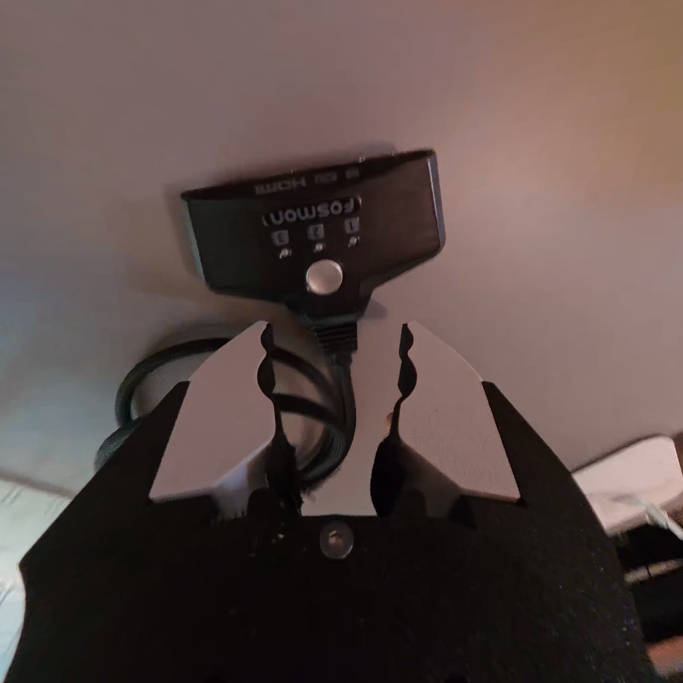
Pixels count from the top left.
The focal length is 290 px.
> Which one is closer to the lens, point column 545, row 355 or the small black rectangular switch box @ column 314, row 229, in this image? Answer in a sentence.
Depth-wise, of point column 545, row 355 and the small black rectangular switch box @ column 314, row 229, the nearer is the small black rectangular switch box @ column 314, row 229.
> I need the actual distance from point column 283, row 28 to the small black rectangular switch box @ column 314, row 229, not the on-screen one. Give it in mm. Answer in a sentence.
The small black rectangular switch box @ column 314, row 229 lies at a distance from point column 283, row 28 of about 61 mm.
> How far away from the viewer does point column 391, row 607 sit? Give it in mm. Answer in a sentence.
Seen from the camera, point column 391, row 607 lies at a depth of 43 mm.
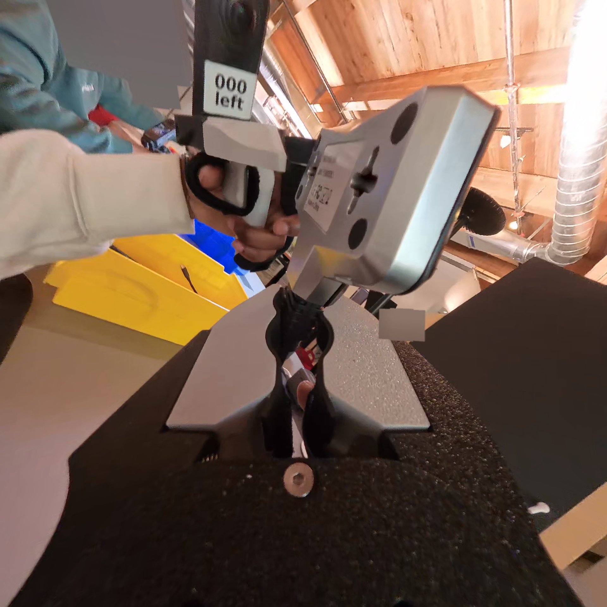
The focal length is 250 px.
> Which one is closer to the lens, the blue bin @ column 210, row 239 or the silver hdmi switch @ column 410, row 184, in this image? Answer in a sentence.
Depth-wise, of the blue bin @ column 210, row 239 and the silver hdmi switch @ column 410, row 184, the nearer is the silver hdmi switch.
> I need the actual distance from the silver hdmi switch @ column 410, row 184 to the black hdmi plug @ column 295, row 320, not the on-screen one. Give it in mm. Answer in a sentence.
The black hdmi plug @ column 295, row 320 lies at a distance from the silver hdmi switch @ column 410, row 184 of about 70 mm.
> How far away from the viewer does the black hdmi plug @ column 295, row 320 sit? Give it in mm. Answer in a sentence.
Seen from the camera, the black hdmi plug @ column 295, row 320 lies at a depth of 106 mm.
